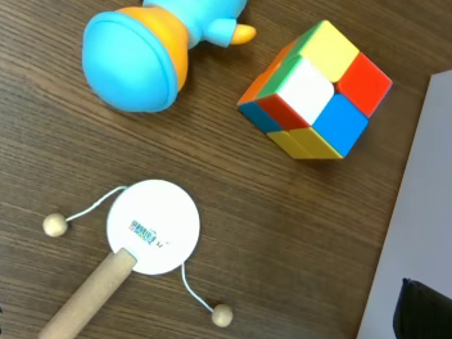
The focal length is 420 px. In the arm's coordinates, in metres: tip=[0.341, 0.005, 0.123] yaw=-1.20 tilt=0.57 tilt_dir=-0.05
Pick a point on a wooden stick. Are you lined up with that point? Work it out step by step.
Wooden stick: pixel (113, 270)
Where the gripper would land: (134, 232)
Error right in the image ≈ -0.010 m
Error up in the image ≈ -0.018 m
Image right, in the arm's axes = (cos(yaw), sin(yaw)) = (cos(-1.20), sin(-1.20)) = (0.362, -0.932)
Image up, in the arm's axes = (-sin(yaw), cos(yaw)) = (0.932, 0.362)
Move = error right × image right + error up × image up = -0.010 × (0.362, -0.932) + (-0.018) × (0.932, 0.362) = (-0.020, 0.003) m
New position = tip + move = (0.341, 0.005) + (-0.020, 0.003) = (0.321, 0.008) m
Length of the move = √((-0.020)² + 0.003²) = 0.02022 m
Lined up (within 0.02 m)? 0.02022 ≥ 0.02, so no
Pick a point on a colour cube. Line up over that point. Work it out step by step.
Colour cube: pixel (310, 102)
Where the gripper would land: (134, 232)
Error right in the image ≈ 0.079 m
Error up in the image ≈ 0.066 m
Image right, in the arm's axes = (cos(yaw), sin(yaw)) = (cos(-1.20), sin(-1.20)) = (0.362, -0.932)
Image up, in the arm's axes = (-sin(yaw), cos(yaw)) = (0.932, 0.362)
Move = error right × image right + error up × image up = 0.079 × (0.362, -0.932) + 0.066 × (0.932, 0.362) = (0.090, -0.050) m
New position = tip + move = (0.341, 0.005) + (0.090, -0.050) = (0.431, -0.045) m
Length of the move = √(0.090² + (-0.050)²) = 0.103 m
Lined up before the move (within 0.02 m)? 0.103 ≥ 0.02, so no
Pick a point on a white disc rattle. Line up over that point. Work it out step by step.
White disc rattle: pixel (153, 221)
Where the gripper would land: (134, 232)
Error right in the image ≈ 0.011 m
Error up in the image ≈ 0.005 m
Image right, in the arm's axes = (cos(yaw), sin(yaw)) = (cos(-1.20), sin(-1.20)) = (0.362, -0.932)
Image up, in the arm's axes = (-sin(yaw), cos(yaw)) = (0.932, 0.362)
Move = error right × image right + error up × image up = 0.011 × (0.362, -0.932) + 0.005 × (0.932, 0.362) = (0.009, -0.008) m
New position = tip + move = (0.341, 0.005) + (0.009, -0.008) = (0.350, -0.003) m
Length of the move = √(0.009² + (-0.008)²) = 0.012 m
Lined up before the move (within 0.02 m)? 0.012 < 0.02, so yes
